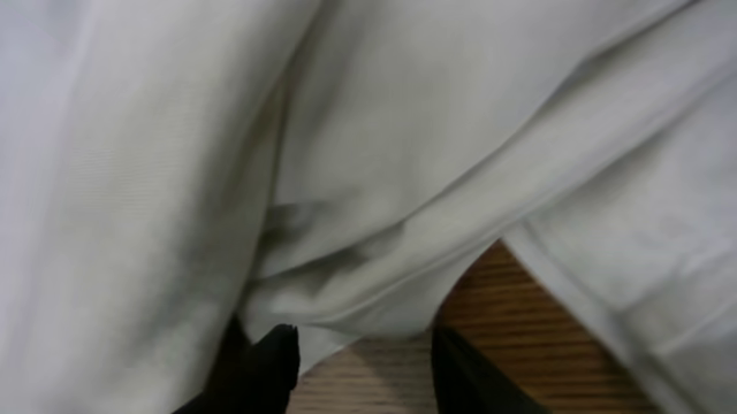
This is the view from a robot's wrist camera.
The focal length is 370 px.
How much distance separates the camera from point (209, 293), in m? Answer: approx. 0.081 m
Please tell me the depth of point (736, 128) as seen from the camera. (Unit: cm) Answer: approx. 6.4 cm
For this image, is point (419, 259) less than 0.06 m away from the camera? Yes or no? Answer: no
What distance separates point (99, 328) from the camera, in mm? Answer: approx. 81 mm
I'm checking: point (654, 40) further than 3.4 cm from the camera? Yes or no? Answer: yes
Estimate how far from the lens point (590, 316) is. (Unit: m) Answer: approx. 0.086 m
